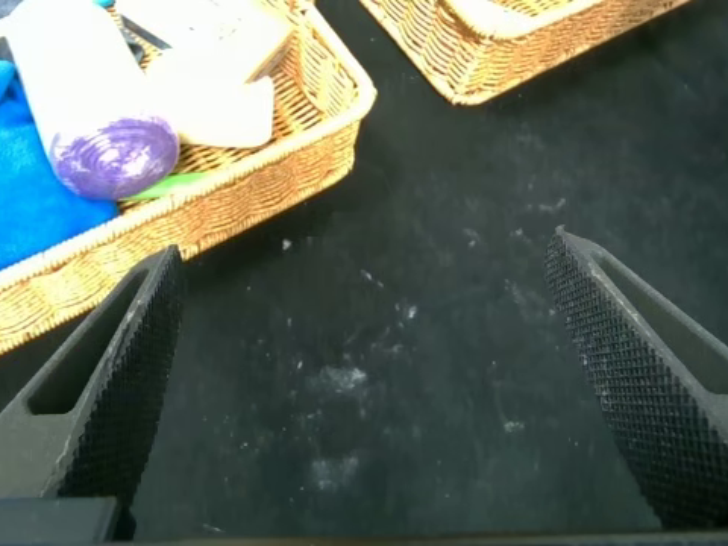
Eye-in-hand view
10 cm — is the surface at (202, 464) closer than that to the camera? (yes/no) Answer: No.
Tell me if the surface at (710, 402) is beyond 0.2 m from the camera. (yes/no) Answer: No.
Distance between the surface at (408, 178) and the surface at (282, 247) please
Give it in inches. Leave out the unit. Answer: 4.2
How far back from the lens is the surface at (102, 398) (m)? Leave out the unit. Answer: 0.077
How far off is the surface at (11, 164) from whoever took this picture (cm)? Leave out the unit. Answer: 23.6
